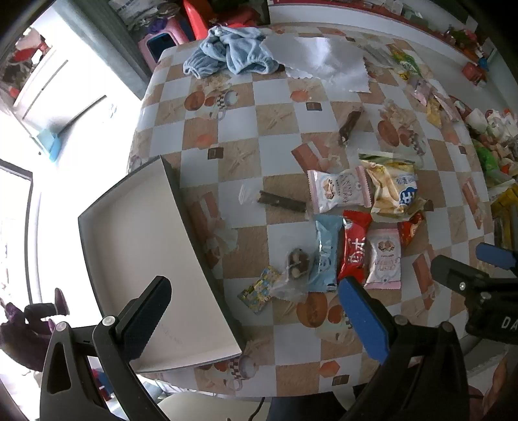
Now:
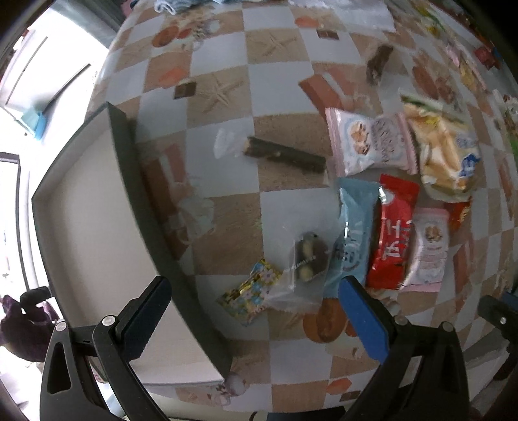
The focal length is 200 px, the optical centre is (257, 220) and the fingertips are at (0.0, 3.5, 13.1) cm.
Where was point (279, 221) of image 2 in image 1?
[278, 242]
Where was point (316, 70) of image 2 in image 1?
[303, 140]
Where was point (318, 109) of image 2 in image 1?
[303, 170]
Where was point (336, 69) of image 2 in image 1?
[317, 137]
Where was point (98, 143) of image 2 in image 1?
[148, 184]
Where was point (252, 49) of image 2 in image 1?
[260, 123]
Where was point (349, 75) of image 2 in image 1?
[326, 141]
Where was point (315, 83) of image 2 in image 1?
[302, 150]
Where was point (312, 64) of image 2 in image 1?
[301, 135]
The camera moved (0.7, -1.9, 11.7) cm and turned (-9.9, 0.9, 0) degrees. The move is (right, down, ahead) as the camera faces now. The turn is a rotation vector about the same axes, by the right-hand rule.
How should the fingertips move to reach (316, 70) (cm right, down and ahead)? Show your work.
Same point in image 1: (303, 140)
Lens distortion: too large to triangulate
Estimated depth ≈ 17.7 cm
Right of the camera ≈ 6.9 cm
Down from the camera ≈ -17.5 cm
From the fingertips = (right, down, depth) - fingertips = (6.9, -17.5, 17.7) - (0.0, 3.5, 13.1) = (6.9, -21.0, 4.6) cm
Between the fingers? no
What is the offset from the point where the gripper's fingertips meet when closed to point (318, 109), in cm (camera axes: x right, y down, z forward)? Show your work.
Same point in image 1: (303, 170)
Lens distortion: too large to triangulate
Estimated depth ≈ 17.9 cm
Right of the camera ≈ 6.4 cm
Down from the camera ≈ -11.7 cm
From the fingertips = (right, down, depth) - fingertips = (6.4, -11.7, 17.9) - (0.0, 3.5, 13.1) = (6.4, -15.2, 4.8) cm
Between the fingers? no
